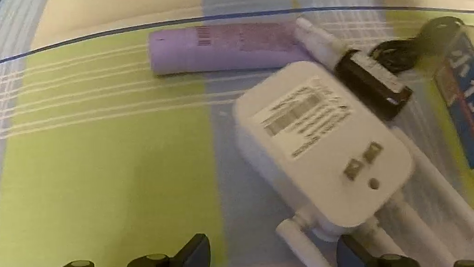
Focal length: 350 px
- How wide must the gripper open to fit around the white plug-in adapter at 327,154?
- around 5.9 cm
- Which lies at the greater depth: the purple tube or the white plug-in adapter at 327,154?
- the purple tube
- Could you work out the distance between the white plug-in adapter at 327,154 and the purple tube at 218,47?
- around 9.9 cm
